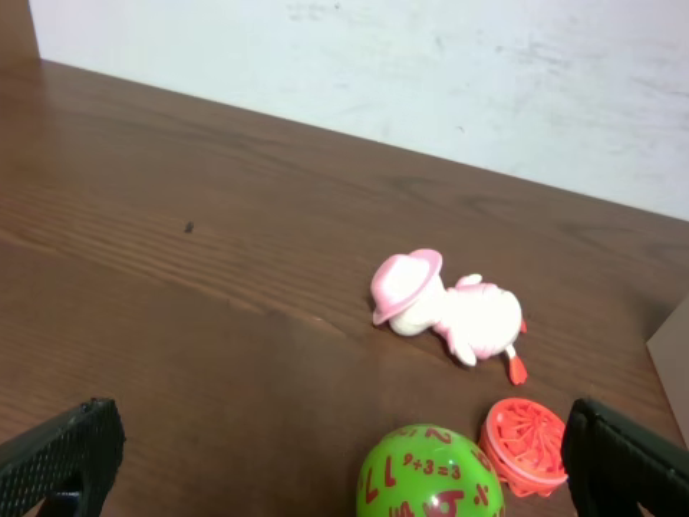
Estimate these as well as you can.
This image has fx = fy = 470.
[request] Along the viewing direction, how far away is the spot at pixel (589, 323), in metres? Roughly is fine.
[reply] Roughly 0.40 metres.
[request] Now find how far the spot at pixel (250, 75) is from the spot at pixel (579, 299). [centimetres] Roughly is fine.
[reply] I'd say 47 centimetres.
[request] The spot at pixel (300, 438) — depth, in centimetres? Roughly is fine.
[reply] Close to 27 centimetres.
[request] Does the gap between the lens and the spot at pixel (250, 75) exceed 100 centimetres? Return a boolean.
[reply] false
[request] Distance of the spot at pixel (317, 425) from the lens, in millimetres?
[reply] Around 274 millimetres.
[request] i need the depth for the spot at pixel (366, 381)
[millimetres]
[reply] Roughly 306 millimetres from the viewpoint.
